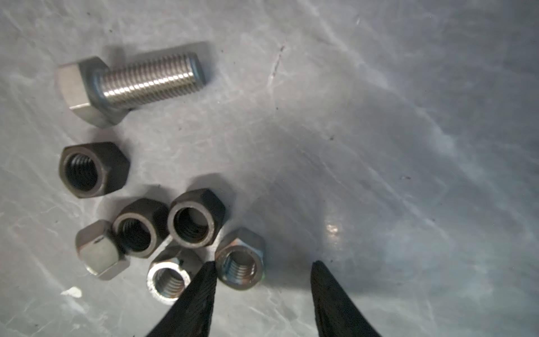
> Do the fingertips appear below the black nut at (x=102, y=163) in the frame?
yes
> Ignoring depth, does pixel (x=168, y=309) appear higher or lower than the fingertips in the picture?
lower
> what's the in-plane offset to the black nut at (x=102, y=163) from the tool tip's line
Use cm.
left 7.1, up 5.0
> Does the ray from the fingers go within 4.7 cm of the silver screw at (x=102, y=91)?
no
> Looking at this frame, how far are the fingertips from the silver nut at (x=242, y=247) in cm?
1.8
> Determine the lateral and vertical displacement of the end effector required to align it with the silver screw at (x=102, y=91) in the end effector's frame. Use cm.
left 6.2, up 7.8
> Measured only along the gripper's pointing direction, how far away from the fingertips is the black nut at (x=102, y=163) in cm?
1.4
